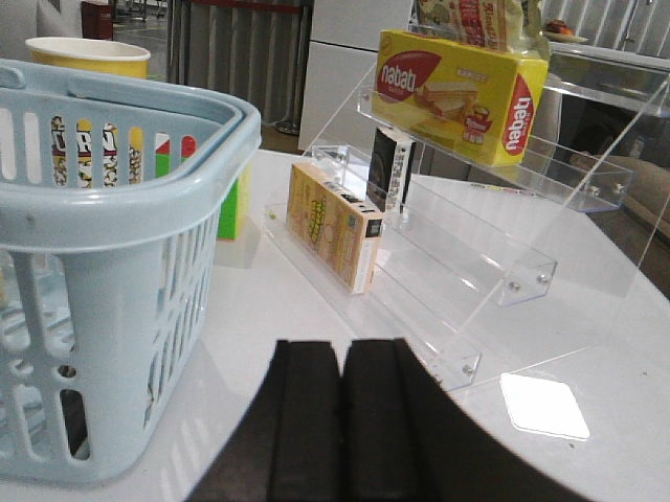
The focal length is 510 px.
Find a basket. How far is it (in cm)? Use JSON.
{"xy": [106, 261], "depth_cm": 19.9}
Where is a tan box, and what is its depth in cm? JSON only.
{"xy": [331, 220], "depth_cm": 51.3}
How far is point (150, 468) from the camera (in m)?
0.302
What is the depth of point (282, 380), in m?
0.097
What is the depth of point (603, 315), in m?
0.542
